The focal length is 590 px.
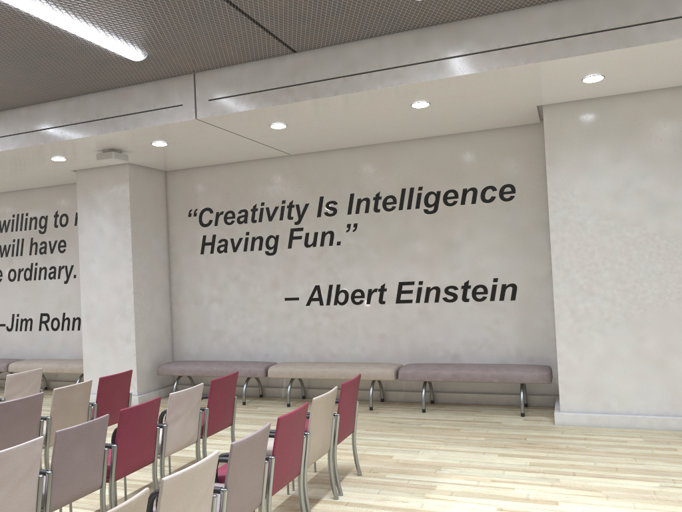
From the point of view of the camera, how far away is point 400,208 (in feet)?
26.3

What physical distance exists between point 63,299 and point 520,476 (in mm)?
8244

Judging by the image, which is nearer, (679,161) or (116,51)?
(116,51)

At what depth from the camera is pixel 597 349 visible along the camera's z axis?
6.33 m

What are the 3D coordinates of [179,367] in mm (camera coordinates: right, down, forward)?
(-2359, 1611, 8625)

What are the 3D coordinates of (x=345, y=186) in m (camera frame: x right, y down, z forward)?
(0.06, -0.99, 8.30)

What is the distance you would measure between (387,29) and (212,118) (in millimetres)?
2122

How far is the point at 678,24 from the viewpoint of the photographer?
4.73 meters

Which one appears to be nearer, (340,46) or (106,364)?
(340,46)

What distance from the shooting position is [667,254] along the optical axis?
6098 millimetres

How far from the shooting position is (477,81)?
18.1 feet

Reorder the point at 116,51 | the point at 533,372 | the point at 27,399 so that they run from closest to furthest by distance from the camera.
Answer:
the point at 27,399 < the point at 116,51 < the point at 533,372

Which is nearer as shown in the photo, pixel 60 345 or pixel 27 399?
pixel 27 399

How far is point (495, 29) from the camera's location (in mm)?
5239

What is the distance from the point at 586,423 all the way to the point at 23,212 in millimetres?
9632

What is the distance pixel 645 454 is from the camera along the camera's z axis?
5338 mm

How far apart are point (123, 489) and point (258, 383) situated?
3.59 m

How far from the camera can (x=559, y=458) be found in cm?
534

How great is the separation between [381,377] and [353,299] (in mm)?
1244

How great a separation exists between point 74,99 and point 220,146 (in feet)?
5.90

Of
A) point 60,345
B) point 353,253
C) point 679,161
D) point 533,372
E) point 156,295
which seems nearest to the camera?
point 679,161

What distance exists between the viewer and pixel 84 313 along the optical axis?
890 centimetres

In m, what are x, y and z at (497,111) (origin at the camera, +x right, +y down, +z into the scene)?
(1.77, -1.64, 6.66)
